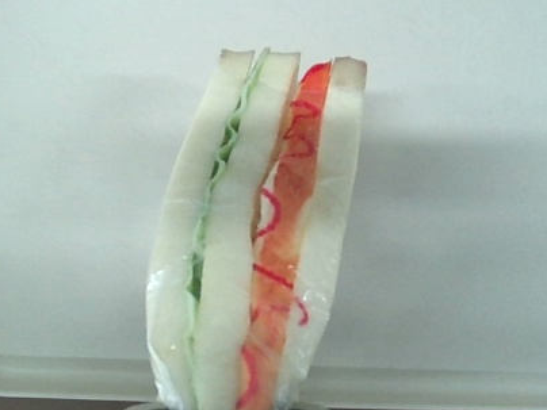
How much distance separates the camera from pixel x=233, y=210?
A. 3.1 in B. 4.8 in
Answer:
B.
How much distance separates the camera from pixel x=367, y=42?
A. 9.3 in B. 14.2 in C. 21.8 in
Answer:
A.
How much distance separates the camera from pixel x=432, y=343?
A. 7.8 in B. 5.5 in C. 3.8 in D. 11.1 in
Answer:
D.
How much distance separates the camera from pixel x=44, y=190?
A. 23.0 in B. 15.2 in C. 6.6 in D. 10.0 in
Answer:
D.
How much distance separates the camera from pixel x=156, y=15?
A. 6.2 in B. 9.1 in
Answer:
B.
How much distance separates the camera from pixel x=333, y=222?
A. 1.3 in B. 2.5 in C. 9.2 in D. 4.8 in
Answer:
D.
